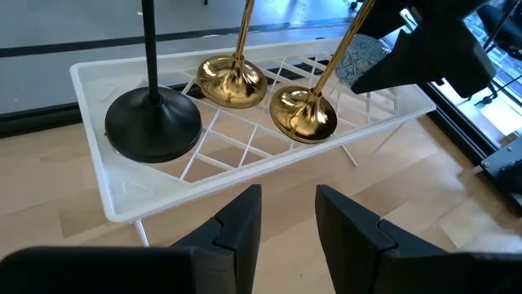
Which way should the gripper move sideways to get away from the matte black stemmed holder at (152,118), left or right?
right

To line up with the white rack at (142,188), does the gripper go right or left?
left

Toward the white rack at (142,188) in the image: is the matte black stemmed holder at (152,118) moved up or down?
down

